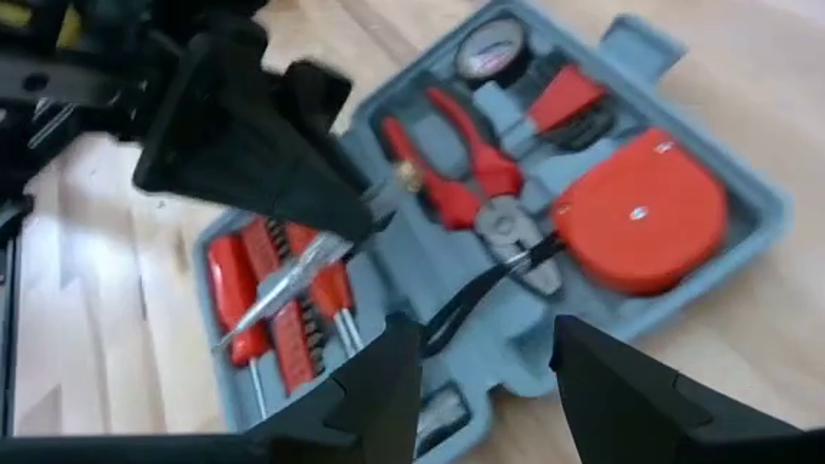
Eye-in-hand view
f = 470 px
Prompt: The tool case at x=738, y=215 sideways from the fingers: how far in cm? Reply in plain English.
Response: The left/right gap between the gripper fingers and the tool case at x=738, y=215 measures 10 centimetres right.

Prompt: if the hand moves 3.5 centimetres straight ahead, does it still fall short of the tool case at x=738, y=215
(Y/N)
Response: Y

